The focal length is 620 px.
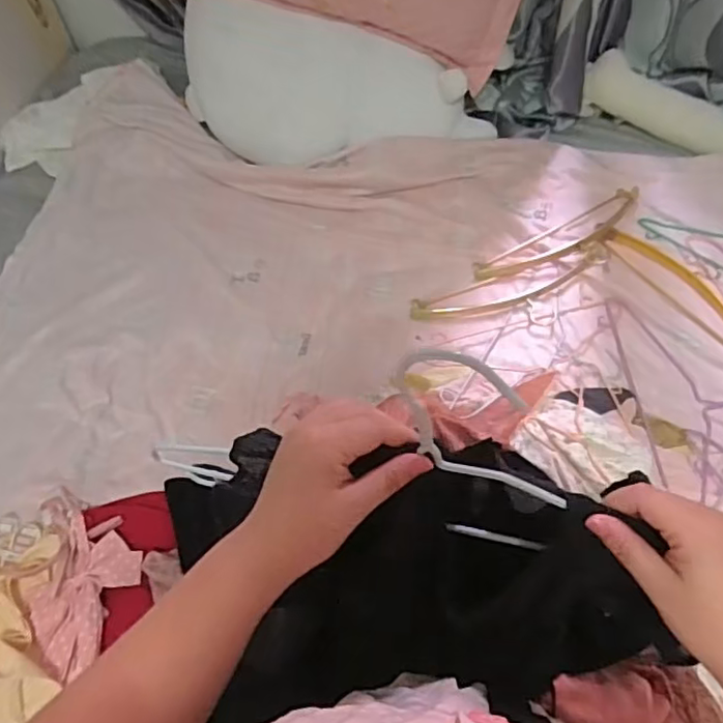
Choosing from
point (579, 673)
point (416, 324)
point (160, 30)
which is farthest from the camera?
point (160, 30)

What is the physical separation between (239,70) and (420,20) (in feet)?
1.180

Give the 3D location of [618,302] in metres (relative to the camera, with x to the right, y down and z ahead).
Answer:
(0.448, -0.102, 1.077)

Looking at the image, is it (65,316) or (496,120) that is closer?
(65,316)

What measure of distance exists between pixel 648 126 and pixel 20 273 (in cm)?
125.0

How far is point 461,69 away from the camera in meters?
1.203

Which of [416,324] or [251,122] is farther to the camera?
[251,122]

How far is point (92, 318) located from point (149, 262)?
0.155 m

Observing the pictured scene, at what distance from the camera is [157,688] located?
0.316m

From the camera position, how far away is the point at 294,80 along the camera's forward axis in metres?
1.202

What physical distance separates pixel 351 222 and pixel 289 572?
972 millimetres

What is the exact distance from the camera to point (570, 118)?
1.305m

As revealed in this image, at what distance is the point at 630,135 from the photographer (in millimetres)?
1272

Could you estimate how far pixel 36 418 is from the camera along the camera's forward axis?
1010 mm

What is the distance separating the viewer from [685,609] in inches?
13.24

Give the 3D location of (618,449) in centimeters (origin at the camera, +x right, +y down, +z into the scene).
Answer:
(34.2, 11.6, 82.5)

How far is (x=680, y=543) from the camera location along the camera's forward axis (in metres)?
0.341

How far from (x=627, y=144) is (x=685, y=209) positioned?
0.210 metres

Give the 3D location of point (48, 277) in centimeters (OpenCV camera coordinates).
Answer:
(-57.5, -15.5, 115.3)

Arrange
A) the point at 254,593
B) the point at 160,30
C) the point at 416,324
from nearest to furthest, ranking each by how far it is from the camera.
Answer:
the point at 254,593
the point at 416,324
the point at 160,30

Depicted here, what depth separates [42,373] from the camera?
1042mm

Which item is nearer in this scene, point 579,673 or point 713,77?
point 579,673

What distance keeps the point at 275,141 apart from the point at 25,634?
0.949 metres
